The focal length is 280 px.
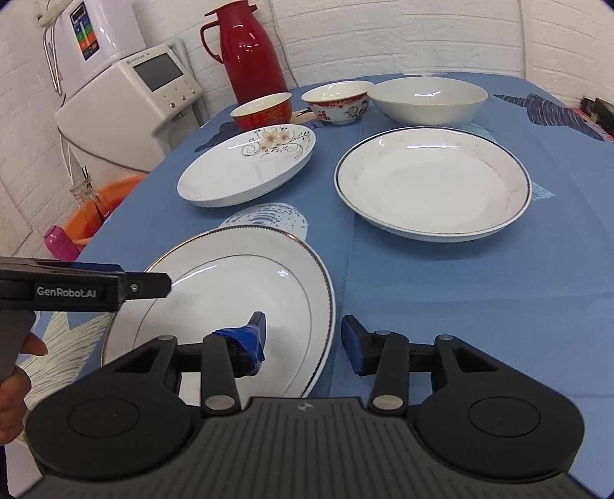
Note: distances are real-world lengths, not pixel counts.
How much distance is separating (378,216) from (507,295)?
0.117 metres

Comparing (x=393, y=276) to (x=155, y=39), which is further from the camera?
(x=155, y=39)

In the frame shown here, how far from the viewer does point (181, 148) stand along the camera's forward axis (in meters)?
0.551

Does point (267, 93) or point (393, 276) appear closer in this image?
point (393, 276)

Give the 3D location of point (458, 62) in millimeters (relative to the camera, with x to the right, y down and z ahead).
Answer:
(397, -489, 550)

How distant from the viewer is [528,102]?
1.193 ft

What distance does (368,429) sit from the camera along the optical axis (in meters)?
0.048

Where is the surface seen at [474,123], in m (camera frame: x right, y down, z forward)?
(0.238, -0.179, 0.327)

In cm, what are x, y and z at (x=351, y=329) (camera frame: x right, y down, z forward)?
(1.9, 3.3, 11.5)

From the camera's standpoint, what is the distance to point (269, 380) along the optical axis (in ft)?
0.445

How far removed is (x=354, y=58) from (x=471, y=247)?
65.5 centimetres

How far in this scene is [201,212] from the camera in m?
0.320

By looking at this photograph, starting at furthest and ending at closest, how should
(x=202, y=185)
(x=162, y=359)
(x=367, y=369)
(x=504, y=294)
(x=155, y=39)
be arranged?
(x=155, y=39)
(x=202, y=185)
(x=504, y=294)
(x=367, y=369)
(x=162, y=359)

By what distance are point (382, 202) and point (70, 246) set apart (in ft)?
2.240

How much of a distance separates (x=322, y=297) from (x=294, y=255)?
0.110 feet

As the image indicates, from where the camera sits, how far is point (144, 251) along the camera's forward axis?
0.968 feet

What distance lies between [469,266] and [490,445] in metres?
0.164

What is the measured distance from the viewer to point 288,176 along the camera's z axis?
0.916ft

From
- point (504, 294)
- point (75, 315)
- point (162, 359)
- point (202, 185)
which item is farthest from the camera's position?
point (202, 185)

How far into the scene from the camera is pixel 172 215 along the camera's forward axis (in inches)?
13.24

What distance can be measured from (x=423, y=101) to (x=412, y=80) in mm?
40

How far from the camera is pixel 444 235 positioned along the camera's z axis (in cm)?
16.8

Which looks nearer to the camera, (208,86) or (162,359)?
(162,359)
